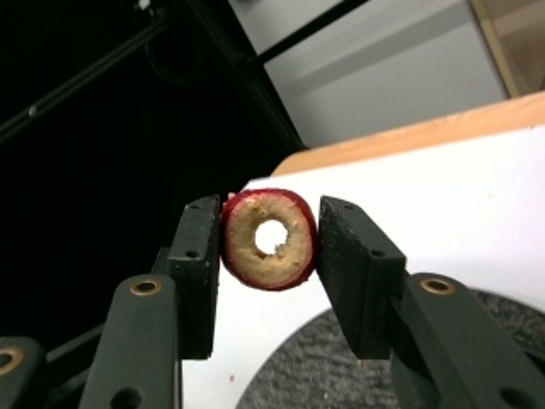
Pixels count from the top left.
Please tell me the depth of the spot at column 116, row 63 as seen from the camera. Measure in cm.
Approximately 125.6cm
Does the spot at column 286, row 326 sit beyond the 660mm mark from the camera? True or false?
False
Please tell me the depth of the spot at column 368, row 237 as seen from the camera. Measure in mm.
Approximately 81mm
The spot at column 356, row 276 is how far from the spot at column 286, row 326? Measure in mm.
Approximately 252mm
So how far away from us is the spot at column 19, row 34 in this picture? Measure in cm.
Approximately 106.2cm
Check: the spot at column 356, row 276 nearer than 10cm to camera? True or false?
True
